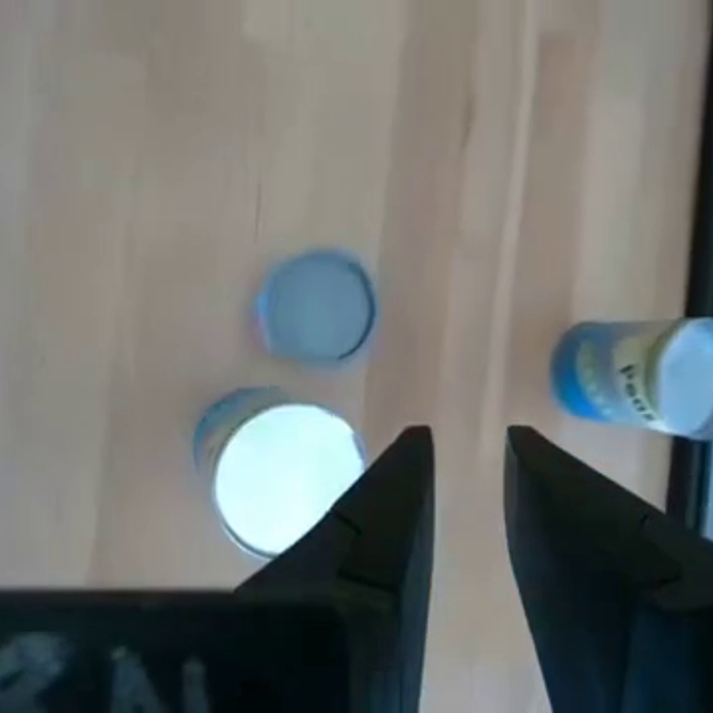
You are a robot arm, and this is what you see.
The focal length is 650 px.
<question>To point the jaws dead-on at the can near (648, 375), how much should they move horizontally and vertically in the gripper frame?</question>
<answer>Right 0.128 m and down 0.080 m</answer>
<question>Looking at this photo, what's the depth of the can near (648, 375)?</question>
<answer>0.353 m</answer>
